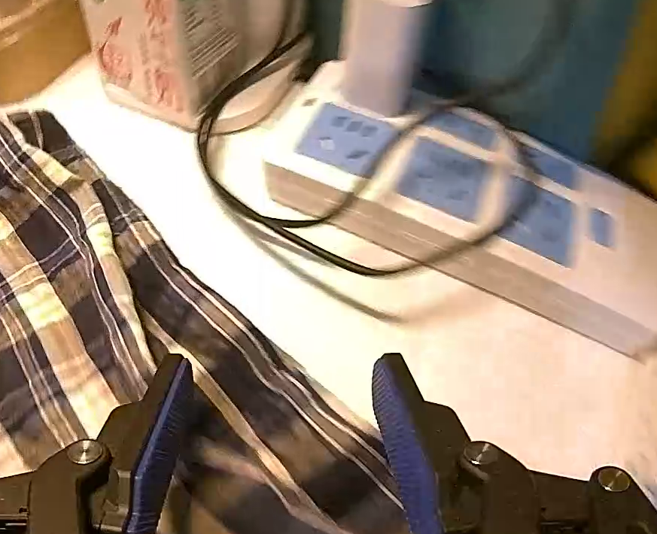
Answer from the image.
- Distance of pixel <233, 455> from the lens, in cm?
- 13.9 cm
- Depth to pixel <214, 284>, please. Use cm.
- 18.0 cm
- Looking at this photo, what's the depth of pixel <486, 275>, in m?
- 0.178 m
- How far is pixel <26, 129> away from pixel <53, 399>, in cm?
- 14.1 cm
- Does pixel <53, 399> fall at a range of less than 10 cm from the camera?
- no
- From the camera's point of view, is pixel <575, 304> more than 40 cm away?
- no
